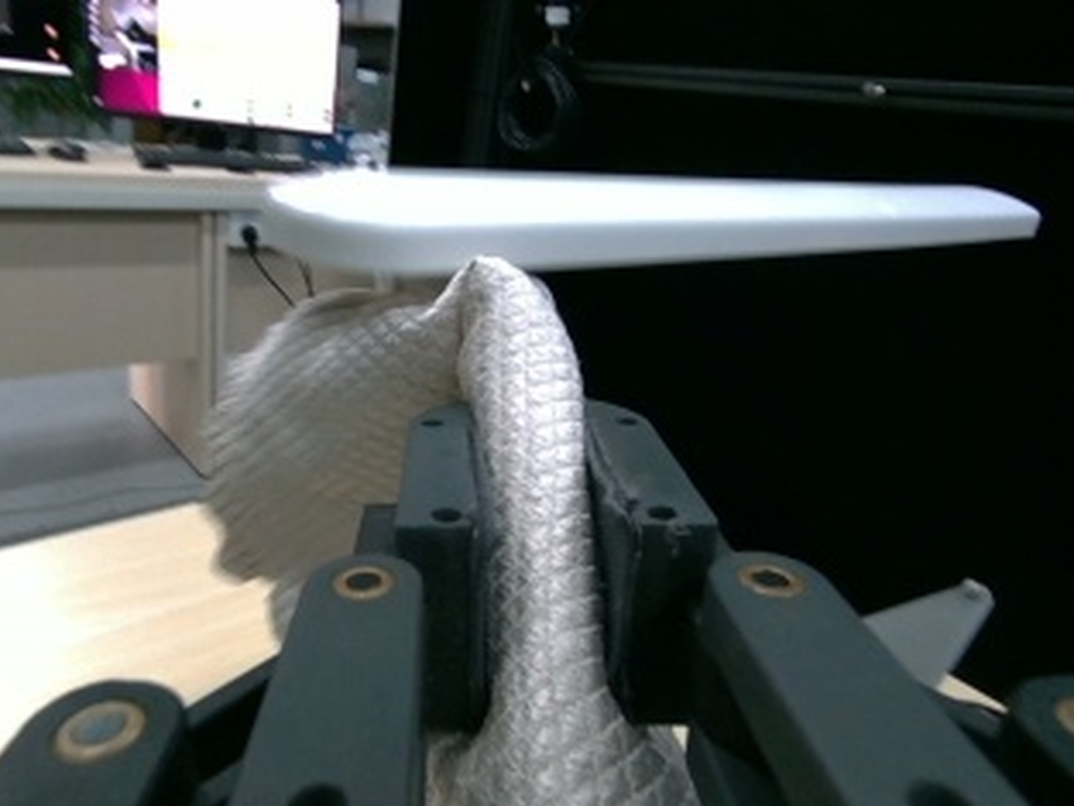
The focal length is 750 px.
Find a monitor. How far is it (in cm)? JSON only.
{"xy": [200, 60], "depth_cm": 183.6}
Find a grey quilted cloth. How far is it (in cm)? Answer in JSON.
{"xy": [468, 324], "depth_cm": 11.8}
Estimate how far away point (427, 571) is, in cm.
7.7
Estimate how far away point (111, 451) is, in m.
1.97
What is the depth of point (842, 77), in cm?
108.6
